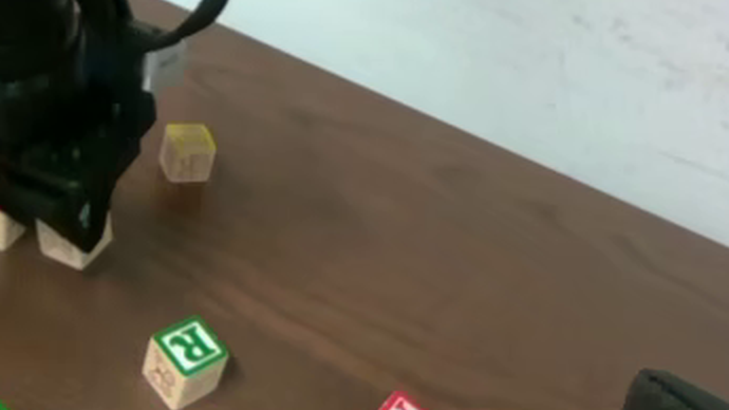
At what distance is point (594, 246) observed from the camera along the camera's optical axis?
607 millimetres

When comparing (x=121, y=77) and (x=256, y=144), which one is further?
(x=256, y=144)

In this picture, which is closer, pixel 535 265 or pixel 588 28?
pixel 535 265

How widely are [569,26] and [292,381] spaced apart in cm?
43.0

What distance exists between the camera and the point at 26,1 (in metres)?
0.23

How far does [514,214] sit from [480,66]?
0.16 metres

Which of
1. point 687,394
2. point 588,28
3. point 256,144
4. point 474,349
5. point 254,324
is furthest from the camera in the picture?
point 588,28

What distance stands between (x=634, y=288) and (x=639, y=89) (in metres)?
0.20

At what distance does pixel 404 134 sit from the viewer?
642 millimetres

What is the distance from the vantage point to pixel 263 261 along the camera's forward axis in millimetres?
449

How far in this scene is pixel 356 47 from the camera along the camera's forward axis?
68.7 centimetres

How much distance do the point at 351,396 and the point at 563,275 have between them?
9.25 inches

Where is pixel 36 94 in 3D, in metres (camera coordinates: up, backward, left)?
(0.044, -0.258, 0.131)

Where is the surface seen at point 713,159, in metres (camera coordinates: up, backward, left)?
(0.044, -0.681, -0.322)

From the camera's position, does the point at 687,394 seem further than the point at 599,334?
No

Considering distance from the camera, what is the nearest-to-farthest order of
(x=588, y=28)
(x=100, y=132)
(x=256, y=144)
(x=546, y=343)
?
1. (x=100, y=132)
2. (x=546, y=343)
3. (x=256, y=144)
4. (x=588, y=28)

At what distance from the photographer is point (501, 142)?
0.71 metres

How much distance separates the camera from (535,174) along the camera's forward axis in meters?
0.67

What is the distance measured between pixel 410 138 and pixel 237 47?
0.19 metres

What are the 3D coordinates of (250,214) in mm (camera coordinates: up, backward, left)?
(-6, -480, 81)

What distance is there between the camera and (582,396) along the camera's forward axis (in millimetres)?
462

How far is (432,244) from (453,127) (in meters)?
0.19

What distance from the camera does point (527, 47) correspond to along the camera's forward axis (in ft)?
2.16
